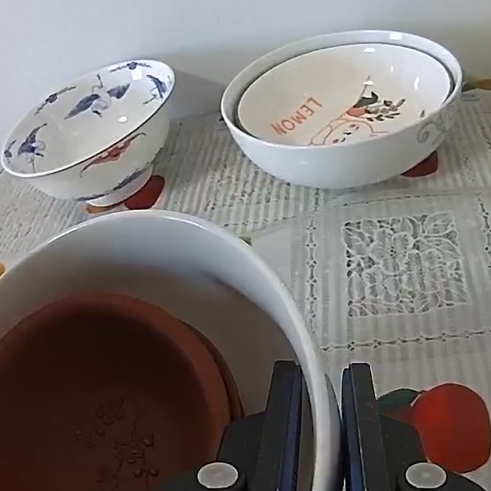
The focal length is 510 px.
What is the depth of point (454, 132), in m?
0.43
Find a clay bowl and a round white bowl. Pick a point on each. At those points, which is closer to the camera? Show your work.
Clay bowl: at (103, 394), depth ≈ 12.4 cm
Round white bowl: at (358, 160), depth ≈ 34.2 cm
Depths: 12.4 < 34.2
Answer: clay bowl
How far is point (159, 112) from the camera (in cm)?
39.1
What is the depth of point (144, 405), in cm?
12.3
